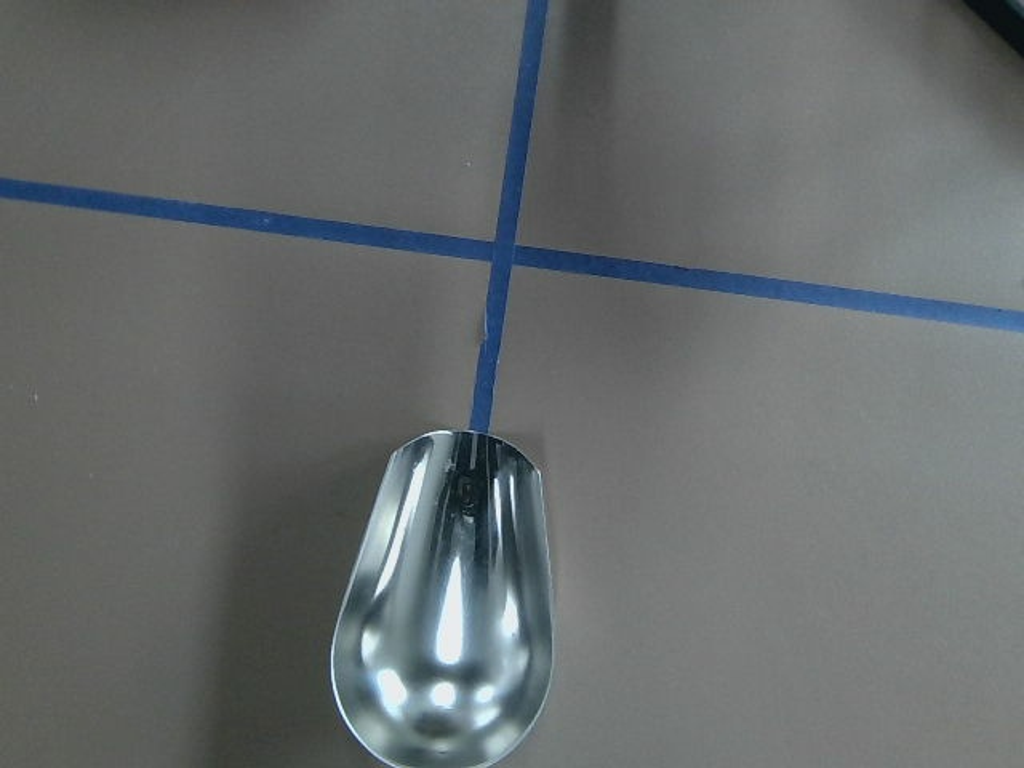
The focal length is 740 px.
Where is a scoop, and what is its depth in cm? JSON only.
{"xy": [442, 652], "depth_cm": 33.6}
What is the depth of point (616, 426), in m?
0.36
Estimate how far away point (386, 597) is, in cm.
33.7
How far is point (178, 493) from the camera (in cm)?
36.2
